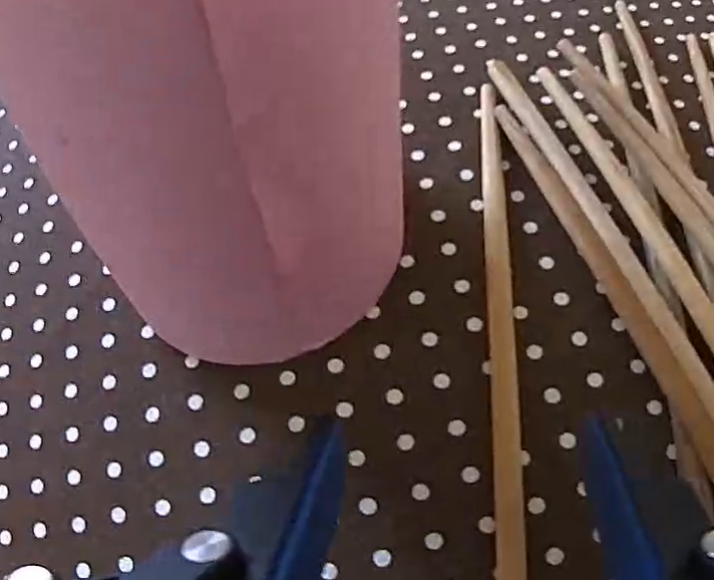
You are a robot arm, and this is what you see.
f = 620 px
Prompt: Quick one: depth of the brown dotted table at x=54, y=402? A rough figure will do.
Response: 154 mm

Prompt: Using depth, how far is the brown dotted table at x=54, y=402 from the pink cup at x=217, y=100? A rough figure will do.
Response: 112 mm

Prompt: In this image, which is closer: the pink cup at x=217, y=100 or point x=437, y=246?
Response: the pink cup at x=217, y=100

